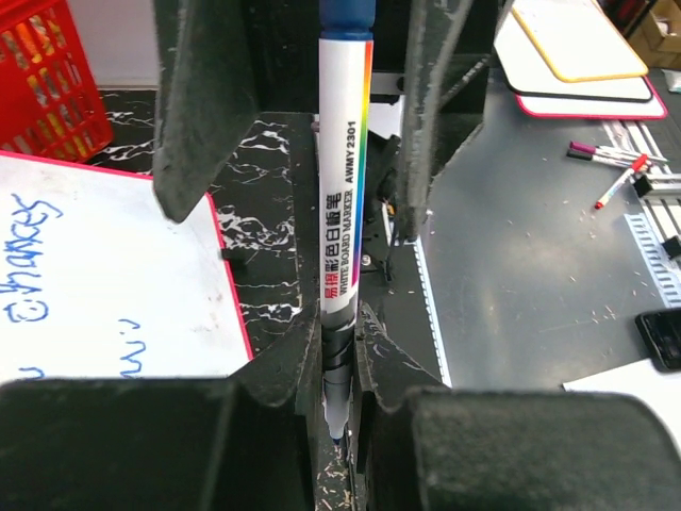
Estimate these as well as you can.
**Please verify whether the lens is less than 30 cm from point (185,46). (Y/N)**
Y

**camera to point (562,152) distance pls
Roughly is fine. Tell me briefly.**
Point (562,152) lies at roughly 68 cm from the camera.

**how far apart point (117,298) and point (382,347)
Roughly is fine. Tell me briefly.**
distance from point (117,298) to point (382,347) is roughly 37 cm

